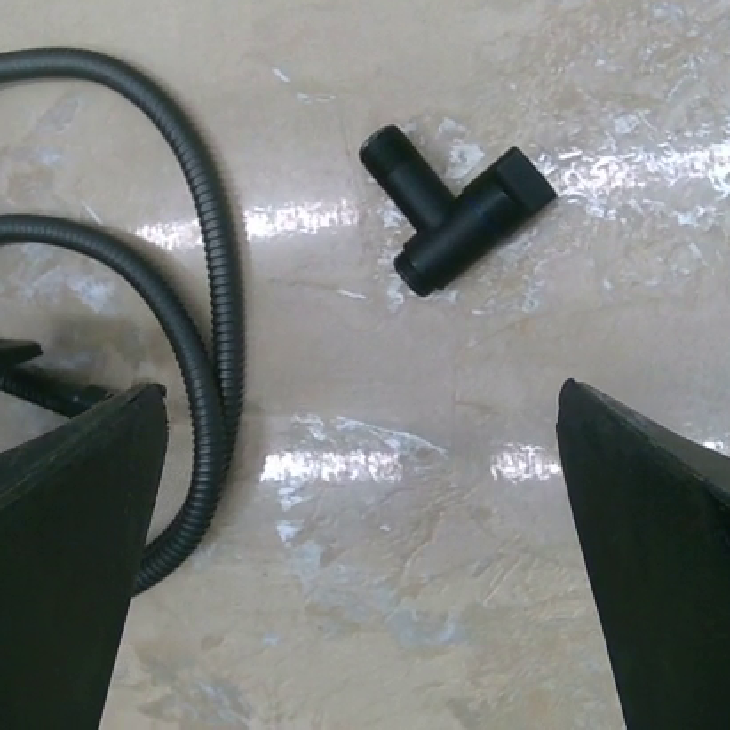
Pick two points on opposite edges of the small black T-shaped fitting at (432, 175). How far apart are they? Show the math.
Real size ≈ 6.2 cm
Edges: (393, 126), (491, 250)
Size in the image = √((491 - 393)² + (250 - 126)²) = 158 px
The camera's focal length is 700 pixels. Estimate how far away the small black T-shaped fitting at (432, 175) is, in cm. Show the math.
Distance from the camera = focal length × real size / size in the image = 700 × 6.2 / 158 = 27.5 cm
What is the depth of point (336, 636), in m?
0.31
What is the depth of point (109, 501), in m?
0.12
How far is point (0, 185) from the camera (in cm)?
34.9
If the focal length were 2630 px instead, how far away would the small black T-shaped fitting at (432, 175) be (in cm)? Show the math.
Distance from the camera = focal length × real size / size in the image = 2630 × 6.2 / 158 = 103.2 cm
